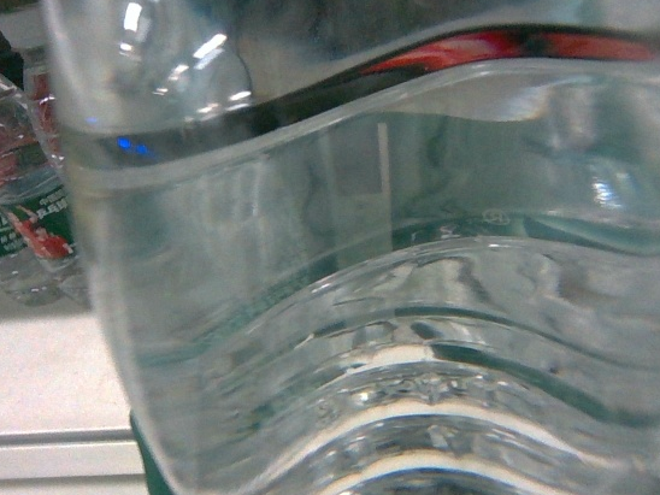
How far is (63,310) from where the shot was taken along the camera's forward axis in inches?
16.94

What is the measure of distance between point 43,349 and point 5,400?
46 mm

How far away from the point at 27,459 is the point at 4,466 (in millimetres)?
19

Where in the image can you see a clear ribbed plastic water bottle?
(395, 266)

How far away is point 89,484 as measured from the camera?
34.0 centimetres

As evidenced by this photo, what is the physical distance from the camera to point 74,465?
331 mm

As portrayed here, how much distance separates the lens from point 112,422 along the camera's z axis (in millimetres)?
331

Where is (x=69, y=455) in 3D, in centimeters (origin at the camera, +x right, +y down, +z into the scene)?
(-17.4, 14.0, 32.8)

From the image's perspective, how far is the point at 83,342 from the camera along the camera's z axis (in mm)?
395

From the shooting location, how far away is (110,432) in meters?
0.325

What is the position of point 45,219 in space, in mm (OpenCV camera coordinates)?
(-198, -19, 345)

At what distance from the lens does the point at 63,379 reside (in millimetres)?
368

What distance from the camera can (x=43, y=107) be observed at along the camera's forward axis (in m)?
0.301
